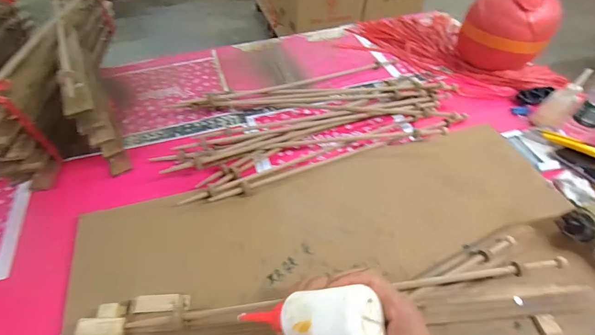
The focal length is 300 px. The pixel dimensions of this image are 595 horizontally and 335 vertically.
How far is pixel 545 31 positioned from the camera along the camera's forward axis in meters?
0.819

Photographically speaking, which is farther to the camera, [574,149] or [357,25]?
[357,25]

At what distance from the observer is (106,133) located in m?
0.609

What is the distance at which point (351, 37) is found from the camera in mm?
1058

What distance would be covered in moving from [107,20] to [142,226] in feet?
2.580

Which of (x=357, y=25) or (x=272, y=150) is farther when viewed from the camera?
(x=357, y=25)

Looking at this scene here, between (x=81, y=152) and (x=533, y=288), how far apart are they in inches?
39.58

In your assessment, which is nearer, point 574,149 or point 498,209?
point 498,209

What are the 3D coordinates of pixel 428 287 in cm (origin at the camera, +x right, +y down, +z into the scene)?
(22.0, 20.4, 52.7)

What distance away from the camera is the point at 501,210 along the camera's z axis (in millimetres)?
637

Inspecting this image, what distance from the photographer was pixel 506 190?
66.1cm

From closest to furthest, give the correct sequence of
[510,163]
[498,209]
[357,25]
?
1. [498,209]
2. [510,163]
3. [357,25]

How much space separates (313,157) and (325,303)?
47.1 centimetres

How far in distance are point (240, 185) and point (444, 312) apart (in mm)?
433

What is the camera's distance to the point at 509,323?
51.2 cm

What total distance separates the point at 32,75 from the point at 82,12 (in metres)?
0.333

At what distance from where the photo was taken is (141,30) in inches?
84.40

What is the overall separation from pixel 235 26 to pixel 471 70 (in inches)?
76.10

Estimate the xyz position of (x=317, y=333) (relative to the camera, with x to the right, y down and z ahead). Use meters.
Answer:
(0.018, 0.157, 0.287)

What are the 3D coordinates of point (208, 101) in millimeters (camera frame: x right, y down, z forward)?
(-228, -166, 761)

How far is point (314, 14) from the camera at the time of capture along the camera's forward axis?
1783 mm

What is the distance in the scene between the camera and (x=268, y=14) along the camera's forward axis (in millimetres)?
2024

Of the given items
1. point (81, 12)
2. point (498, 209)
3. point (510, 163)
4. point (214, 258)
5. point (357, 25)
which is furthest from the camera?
point (357, 25)
